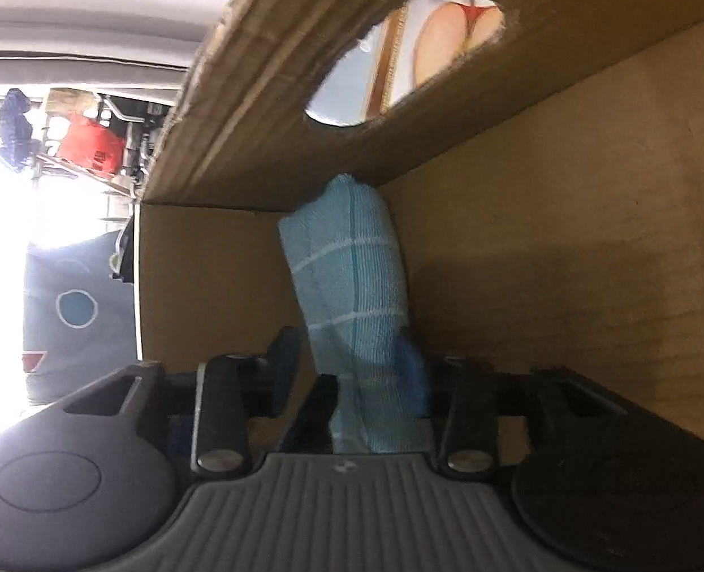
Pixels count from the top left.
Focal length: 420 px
the depth at pixel 34,33?
1) 56cm 2) 91cm 3) 34cm
Answer: 2)
Is pixel 73,38 nearer to the camera than pixel 44,158, or the other way round?
1) pixel 44,158 2) pixel 73,38
Answer: 2)
Next, the distance between pixel 124,354 and pixel 44,158.
1) 572cm 2) 1237cm 3) 265cm 4) 123cm
Answer: 4)
Pixel 77,405 or pixel 54,297, farther from camera?
1) pixel 77,405 2) pixel 54,297
Answer: 2)
Between pixel 189,26 and pixel 124,354, which is further from where the shot was taken?
1) pixel 124,354 2) pixel 189,26
Answer: 1)
From pixel 189,26, how far is pixel 54,297?
1) 166cm 2) 280cm
Answer: 1)
